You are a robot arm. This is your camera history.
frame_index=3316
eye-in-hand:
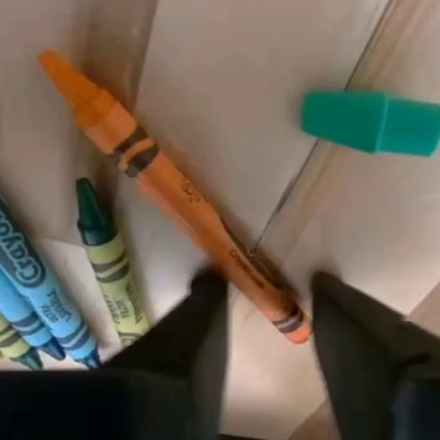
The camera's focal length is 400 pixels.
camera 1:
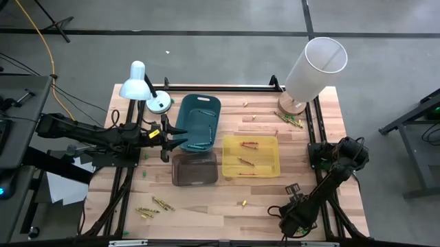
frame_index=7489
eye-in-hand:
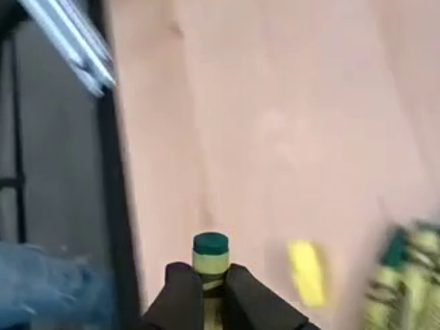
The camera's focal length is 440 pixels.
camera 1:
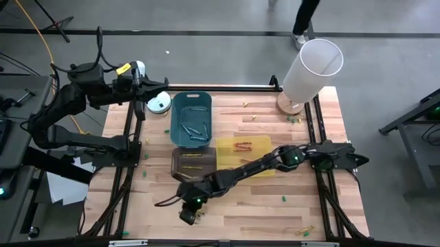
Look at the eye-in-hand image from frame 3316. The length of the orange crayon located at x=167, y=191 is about 0.093 m.
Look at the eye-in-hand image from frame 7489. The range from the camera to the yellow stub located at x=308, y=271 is 0.163 m.
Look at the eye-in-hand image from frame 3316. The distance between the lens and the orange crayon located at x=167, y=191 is 0.081 m.
